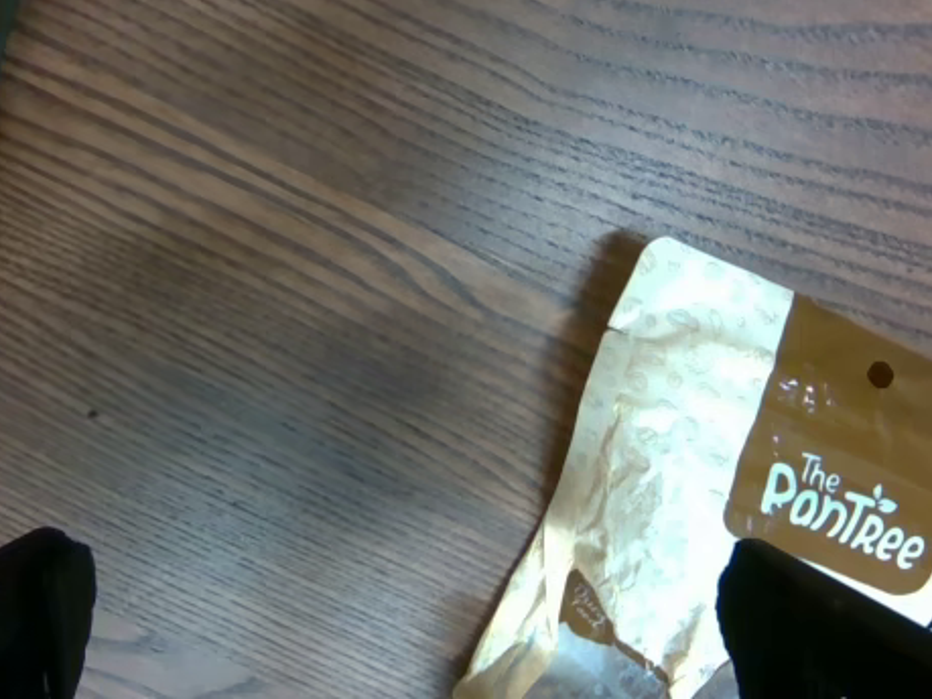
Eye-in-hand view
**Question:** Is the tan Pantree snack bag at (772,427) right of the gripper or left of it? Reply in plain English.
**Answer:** The side of the gripper that the tan Pantree snack bag at (772,427) is on is the right.

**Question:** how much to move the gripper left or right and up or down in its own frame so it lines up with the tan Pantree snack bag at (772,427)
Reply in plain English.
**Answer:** Aligning the claw with the tan Pantree snack bag at (772,427) in the tool frame takes 9.9 cm right and 2.6 cm down.

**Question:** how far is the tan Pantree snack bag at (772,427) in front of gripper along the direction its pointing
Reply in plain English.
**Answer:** In the pointing direction, the distance still to close between the jaws and the tan Pantree snack bag at (772,427) is 7.4 cm.

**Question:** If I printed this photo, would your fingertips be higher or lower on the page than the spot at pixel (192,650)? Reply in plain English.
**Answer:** The fingertips are higher in the photo.

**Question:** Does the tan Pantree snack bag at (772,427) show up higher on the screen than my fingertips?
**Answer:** Yes.

